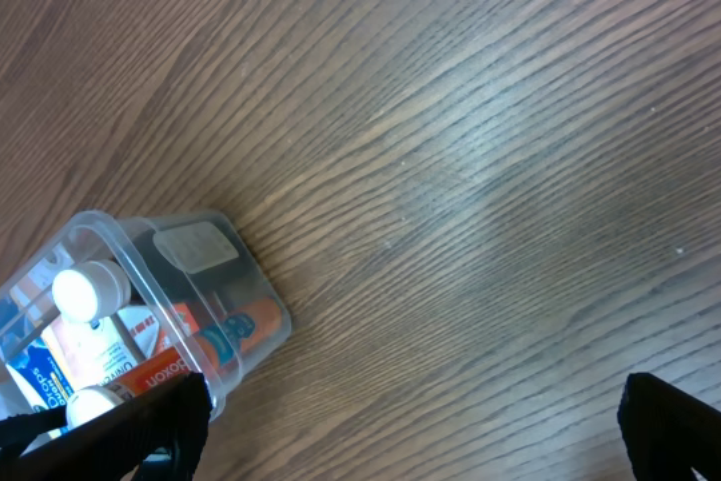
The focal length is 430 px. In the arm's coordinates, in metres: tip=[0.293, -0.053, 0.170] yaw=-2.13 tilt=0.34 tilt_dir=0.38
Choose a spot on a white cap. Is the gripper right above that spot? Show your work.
White cap: at (90, 287)
Going straight down, the gripper lands at: (492, 231)
Gap right in the picture ≈ -0.184 m
Gap up in the picture ≈ -0.016 m
Picture right, in the arm's axes = (cos(yaw), sin(yaw)) = (cos(-2.13), sin(-2.13)) = (-0.531, -0.848)
Picture up, in the arm's axes = (-sin(yaw), cos(yaw)) = (0.848, -0.531)
Move = gap right × picture right + gap up × picture up = -0.184 × (-0.531, -0.848) + (-0.016) × (0.848, -0.531) = (0.084, 0.165) m
Goal = tip + move = (0.293, -0.053) + (0.084, 0.165) = (0.377, 0.112) m
Length of the move = √(0.084² + 0.165²) = 0.185 m
Lined up (within 0.02 m)? 0.185 ≥ 0.02, so no
